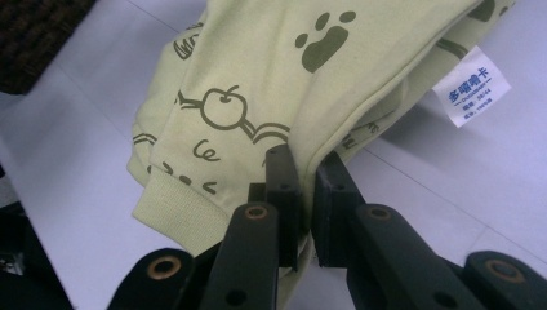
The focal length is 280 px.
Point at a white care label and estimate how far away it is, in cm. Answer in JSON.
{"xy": [471, 84], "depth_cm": 14.1}
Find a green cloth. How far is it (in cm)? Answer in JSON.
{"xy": [258, 71], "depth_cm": 11.3}
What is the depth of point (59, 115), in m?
0.255
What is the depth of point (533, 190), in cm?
12.2
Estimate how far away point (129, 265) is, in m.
0.188
